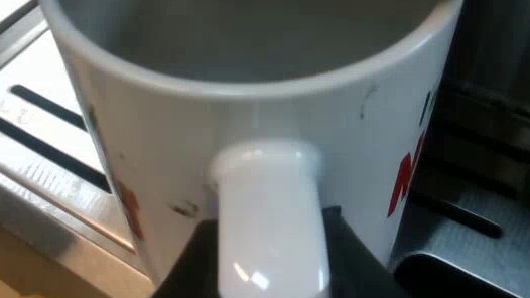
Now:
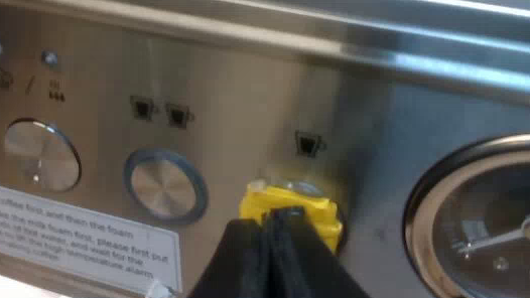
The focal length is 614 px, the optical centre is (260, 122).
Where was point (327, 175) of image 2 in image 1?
out of view
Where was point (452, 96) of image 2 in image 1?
out of view
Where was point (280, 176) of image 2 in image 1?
out of view
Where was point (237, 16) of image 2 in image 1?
out of view
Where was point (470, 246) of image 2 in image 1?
out of view
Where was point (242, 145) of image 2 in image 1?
out of view
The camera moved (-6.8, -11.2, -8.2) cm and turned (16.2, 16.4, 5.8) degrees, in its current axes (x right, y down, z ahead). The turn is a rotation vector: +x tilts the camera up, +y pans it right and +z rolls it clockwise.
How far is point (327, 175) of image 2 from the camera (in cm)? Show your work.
In image 1: out of view, so can't triangulate
Depth by eye ≈ 12.0 cm
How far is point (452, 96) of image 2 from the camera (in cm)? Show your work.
In image 1: out of view, so can't triangulate
Depth by eye ≈ 10.3 cm
